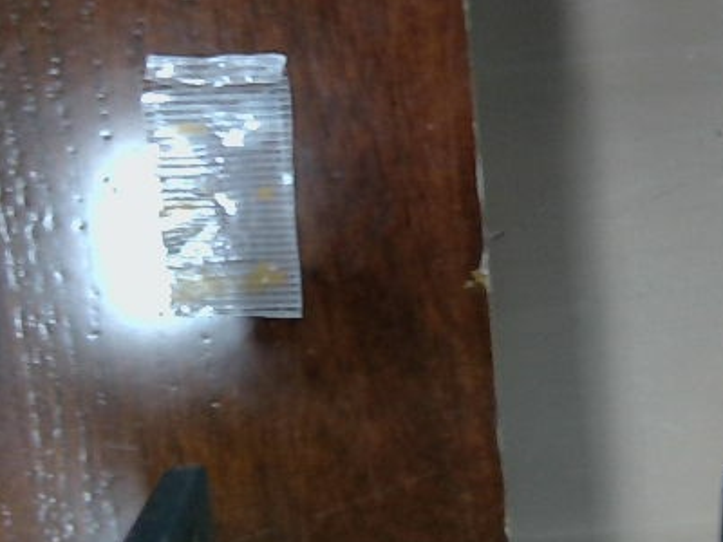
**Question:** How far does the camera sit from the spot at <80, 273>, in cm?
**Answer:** Around 20 centimetres.

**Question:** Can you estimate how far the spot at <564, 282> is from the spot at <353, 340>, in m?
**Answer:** Around 0.23 metres.

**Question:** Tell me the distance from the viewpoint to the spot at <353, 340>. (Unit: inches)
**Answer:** Around 8 inches.

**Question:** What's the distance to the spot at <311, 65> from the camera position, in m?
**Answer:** Around 0.18 metres.

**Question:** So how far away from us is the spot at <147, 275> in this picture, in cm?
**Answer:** Around 20 centimetres.

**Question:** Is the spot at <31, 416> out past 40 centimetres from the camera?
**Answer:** No.

